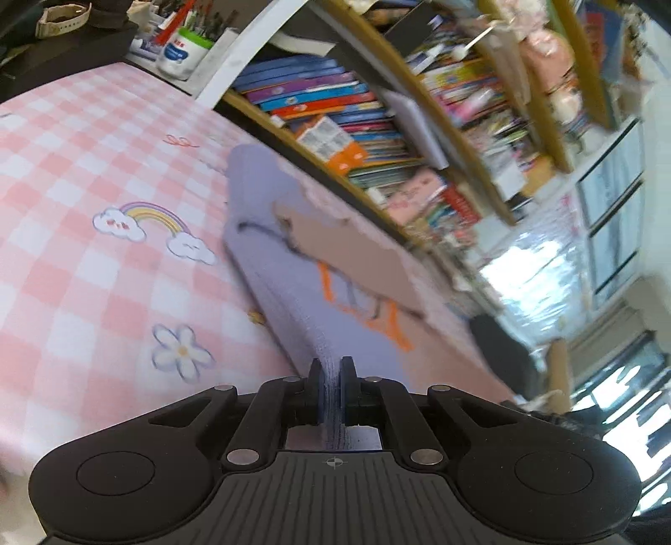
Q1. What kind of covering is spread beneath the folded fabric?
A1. The fabric rests on a pink and white checked covering decorated with printed motifs.

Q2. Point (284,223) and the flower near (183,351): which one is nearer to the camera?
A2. the flower near (183,351)

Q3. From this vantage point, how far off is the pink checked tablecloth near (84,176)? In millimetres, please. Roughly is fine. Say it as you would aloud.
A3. one hundred seventy-three millimetres

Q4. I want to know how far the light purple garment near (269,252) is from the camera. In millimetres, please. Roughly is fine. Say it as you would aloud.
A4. two hundred eighty-nine millimetres

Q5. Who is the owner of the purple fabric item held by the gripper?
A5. The owner of the purple fabric item cannot be determined from the photo.

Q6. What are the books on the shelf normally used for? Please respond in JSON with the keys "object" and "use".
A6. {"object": "books", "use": "reading"}

